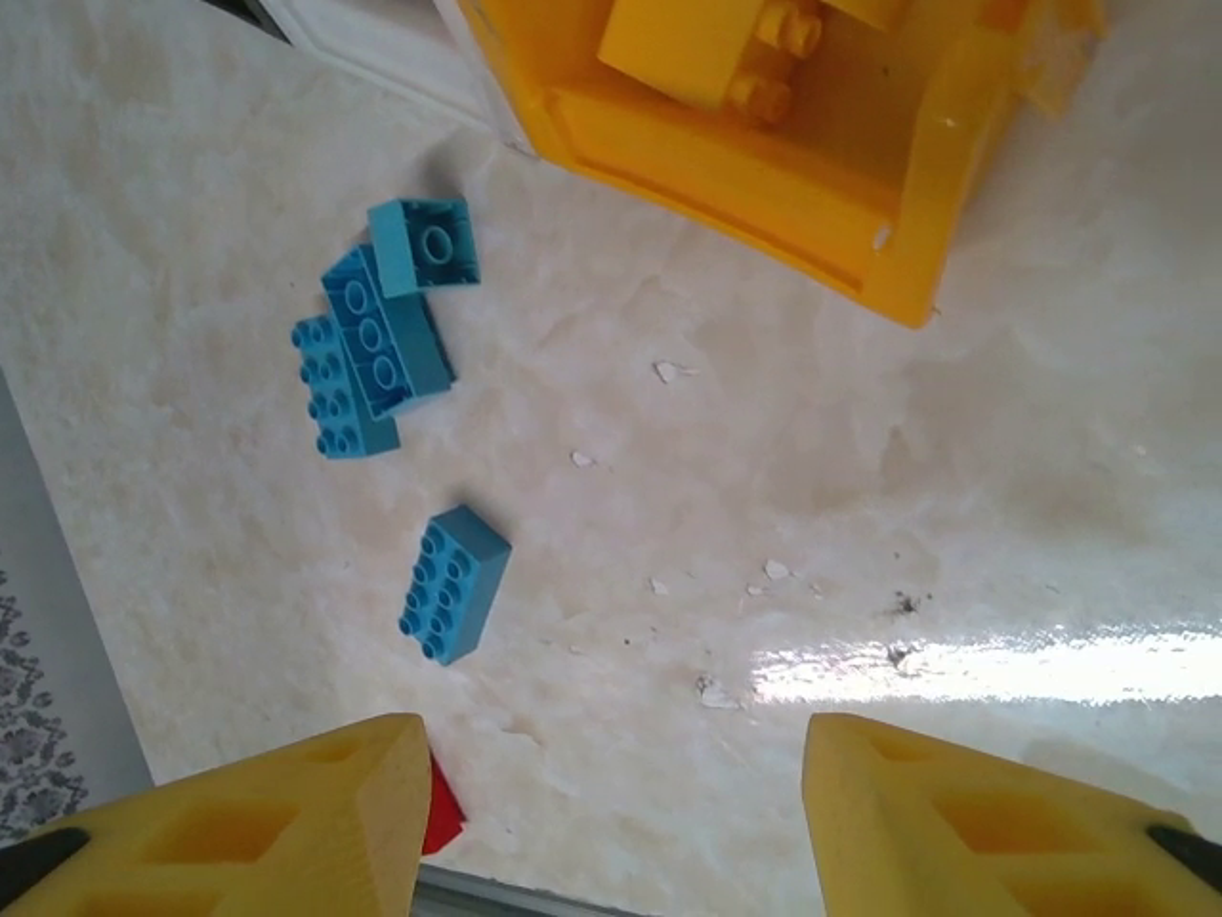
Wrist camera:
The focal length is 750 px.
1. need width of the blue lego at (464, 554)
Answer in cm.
About 3.7 cm.
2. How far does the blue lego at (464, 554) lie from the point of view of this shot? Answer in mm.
About 301 mm.
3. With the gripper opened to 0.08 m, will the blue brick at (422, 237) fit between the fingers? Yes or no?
Yes.
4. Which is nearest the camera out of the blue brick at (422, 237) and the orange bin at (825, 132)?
The orange bin.
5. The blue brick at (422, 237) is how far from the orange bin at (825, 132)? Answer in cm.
About 14.3 cm.
